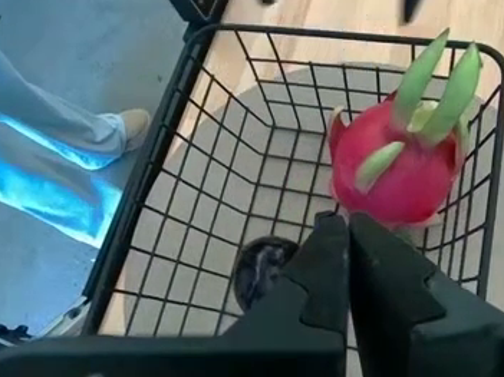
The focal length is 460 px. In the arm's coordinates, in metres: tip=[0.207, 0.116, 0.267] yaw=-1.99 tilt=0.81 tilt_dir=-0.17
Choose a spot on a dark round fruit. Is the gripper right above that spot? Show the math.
Dark round fruit: pixel (270, 251)
Going straight down, the gripper lands at: (397, 320)
Offset right in the picture ≈ -0.085 m
Offset up in the picture ≈ 0.045 m
Picture right, in the arm's axes = (cos(yaw), sin(yaw)) = (cos(-1.99), sin(-1.99)) = (-0.407, -0.913)
Picture up, in the arm's axes = (-sin(yaw), cos(yaw)) = (0.913, -0.407)
Move = offset right · picture right + offset up · picture up = -0.085 · (-0.407, -0.913) + 0.045 · (0.913, -0.407) = (0.076, 0.059) m
Goal = tip + move = (0.207, 0.116) + (0.076, 0.059) = (0.283, 0.175) m
Length of the move = √(0.076² + 0.059²) = 0.096 m
Lined up (within 0.02 m)? 0.096 ≥ 0.02, so no
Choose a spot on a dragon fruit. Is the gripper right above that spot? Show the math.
Dragon fruit: pixel (398, 151)
Going straight down, the gripper lands at: (397, 320)
Offset right in the picture ≈ 0.013 m
Offset up in the picture ≈ 0.093 m
Picture right, in the arm's axes = (cos(yaw), sin(yaw)) = (cos(-1.99), sin(-1.99)) = (-0.407, -0.913)
Picture up, in the arm's axes = (-sin(yaw), cos(yaw)) = (0.913, -0.407)
Move = offset right · picture right + offset up · picture up = 0.013 · (-0.407, -0.913) + 0.093 · (0.913, -0.407) = (0.080, -0.050) m
Goal = tip + move = (0.207, 0.116) + (0.080, -0.050) = (0.287, 0.066) m
Length of the move = √(0.080² + (-0.050)²) = 0.094 m
Lined up (within 0.02 m)? 0.094 ≥ 0.02, so no
